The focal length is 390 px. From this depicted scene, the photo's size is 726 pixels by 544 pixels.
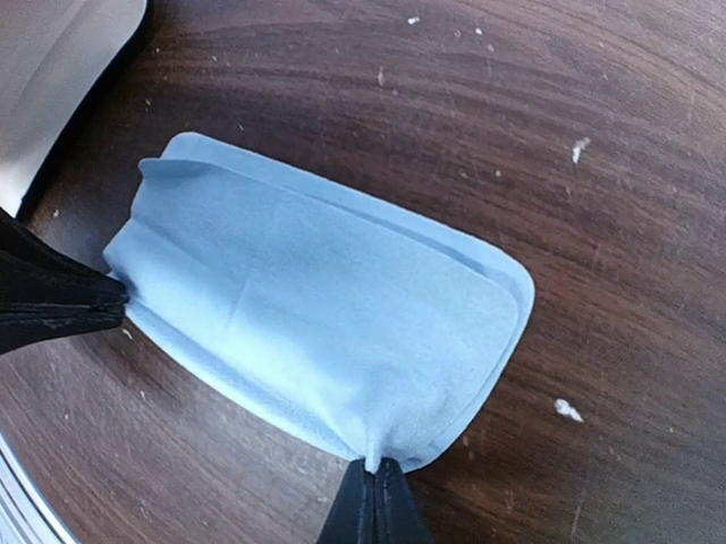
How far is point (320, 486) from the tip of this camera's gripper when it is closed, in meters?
0.018

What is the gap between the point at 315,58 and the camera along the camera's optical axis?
115mm

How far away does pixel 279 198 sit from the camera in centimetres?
11.0

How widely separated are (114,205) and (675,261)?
19.5 cm

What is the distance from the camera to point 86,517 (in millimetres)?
124

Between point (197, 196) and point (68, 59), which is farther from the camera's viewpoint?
point (68, 59)

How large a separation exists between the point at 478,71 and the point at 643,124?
0.052 metres

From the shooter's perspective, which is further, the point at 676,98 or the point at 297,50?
the point at 297,50

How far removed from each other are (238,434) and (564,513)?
0.320 feet

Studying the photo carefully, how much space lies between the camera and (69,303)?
9.4 cm

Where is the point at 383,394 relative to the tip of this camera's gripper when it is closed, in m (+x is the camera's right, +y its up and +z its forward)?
(0.002, 0.023, 0.001)

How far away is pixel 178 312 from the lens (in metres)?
0.113

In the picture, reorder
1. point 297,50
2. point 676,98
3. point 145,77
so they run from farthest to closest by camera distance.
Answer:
point 145,77, point 297,50, point 676,98

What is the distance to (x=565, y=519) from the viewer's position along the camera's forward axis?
80 mm

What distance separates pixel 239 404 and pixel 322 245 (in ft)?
0.174

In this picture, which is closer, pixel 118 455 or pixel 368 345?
pixel 368 345

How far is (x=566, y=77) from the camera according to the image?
0.093 metres

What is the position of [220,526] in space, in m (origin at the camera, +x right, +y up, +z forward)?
(-0.051, -0.088, 0.105)

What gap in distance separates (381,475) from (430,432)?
17 millimetres

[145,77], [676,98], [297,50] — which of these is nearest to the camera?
[676,98]

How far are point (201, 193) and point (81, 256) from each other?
7.5 centimetres

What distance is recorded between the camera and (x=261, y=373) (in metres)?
0.103

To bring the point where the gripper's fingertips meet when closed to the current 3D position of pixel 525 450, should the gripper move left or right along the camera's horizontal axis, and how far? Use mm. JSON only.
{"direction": "right", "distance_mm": 39}

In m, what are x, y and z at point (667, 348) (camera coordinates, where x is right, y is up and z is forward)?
(0.079, -0.021, 0.078)

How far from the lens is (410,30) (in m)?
0.107

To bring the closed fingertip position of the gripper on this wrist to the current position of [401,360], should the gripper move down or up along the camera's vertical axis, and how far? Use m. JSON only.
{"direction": "up", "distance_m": 0.032}

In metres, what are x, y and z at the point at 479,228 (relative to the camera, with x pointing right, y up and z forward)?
(0.028, 0.010, 0.095)
